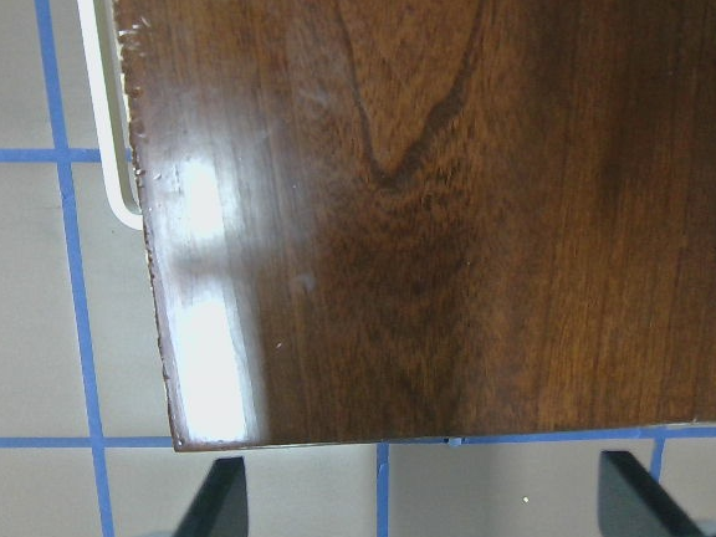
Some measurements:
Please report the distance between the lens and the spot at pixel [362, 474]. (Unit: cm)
50.2
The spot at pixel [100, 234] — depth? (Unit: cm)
45.0
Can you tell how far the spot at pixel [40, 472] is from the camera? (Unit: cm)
50.1
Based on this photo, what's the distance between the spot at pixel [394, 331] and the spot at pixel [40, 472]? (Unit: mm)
410
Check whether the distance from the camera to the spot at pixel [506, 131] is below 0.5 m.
yes
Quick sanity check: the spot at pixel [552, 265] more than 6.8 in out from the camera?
yes
